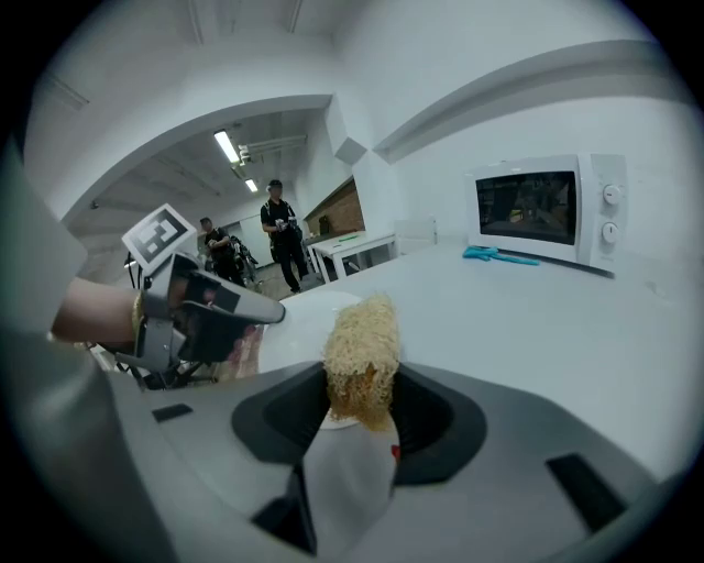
**What's the distance between the plate at (288, 322) and the point at (306, 130), in centimeters? Digits only.**
379.0

**Give the pixel coordinates of a straw-coloured scrubber.**
(361, 350)

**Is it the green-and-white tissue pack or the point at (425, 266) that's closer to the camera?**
can't see any green-and-white tissue pack

**how far away is the point at (416, 216) from the point at (359, 363)
Report lengths in centimeters. Digits only.**
139.6

